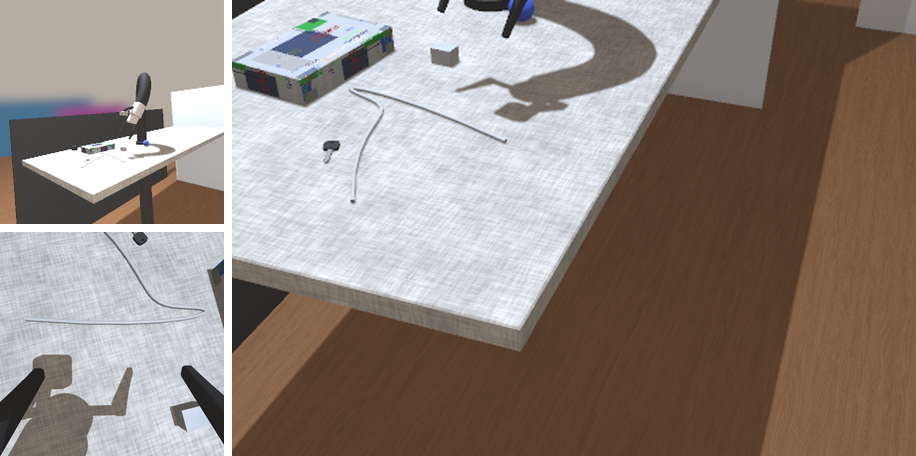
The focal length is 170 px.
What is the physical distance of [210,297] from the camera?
242mm

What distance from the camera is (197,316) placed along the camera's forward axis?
0.758 ft

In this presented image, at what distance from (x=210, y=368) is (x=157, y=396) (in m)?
0.083

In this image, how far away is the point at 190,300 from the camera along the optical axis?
0.784ft

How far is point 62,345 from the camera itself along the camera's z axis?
0.215 metres

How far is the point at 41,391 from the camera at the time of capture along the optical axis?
0.666 feet

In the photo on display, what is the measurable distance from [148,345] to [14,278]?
204mm

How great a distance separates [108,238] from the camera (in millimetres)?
247

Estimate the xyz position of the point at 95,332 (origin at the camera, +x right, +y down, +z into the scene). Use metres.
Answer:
(-0.022, -0.016, 0.221)

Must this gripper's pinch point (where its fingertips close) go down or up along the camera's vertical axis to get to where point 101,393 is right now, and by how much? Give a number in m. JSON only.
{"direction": "down", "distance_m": 0.043}

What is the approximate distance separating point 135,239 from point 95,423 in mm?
263

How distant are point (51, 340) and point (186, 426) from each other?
0.192 m

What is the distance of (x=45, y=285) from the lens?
0.227 m

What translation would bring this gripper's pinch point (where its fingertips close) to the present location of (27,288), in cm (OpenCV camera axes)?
(-11.6, -9.6, 10.8)

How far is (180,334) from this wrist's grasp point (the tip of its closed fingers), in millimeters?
150

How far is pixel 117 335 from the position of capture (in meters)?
0.222

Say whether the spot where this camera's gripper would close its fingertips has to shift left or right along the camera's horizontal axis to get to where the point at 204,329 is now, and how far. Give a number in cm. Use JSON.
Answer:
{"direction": "right", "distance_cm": 13.0}

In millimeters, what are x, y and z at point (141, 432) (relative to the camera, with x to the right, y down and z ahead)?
(36, 109, 203)

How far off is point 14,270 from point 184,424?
294mm

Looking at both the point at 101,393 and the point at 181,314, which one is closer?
the point at 101,393

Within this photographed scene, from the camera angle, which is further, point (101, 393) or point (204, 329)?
point (204, 329)

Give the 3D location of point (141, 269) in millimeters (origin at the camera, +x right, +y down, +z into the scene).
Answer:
(43, -110, 242)

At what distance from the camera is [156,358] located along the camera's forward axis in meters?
0.221

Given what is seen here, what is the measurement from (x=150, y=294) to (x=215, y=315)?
0.100 metres
